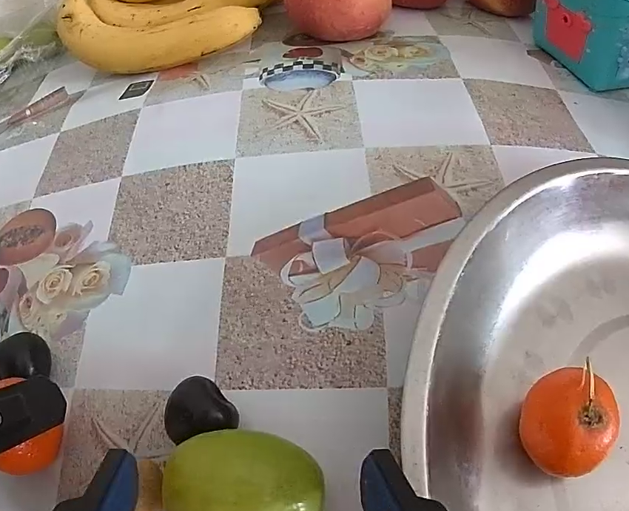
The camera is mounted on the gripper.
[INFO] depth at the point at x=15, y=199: 24.9cm
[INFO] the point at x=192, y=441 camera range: 12.5cm
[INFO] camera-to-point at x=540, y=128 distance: 22.9cm
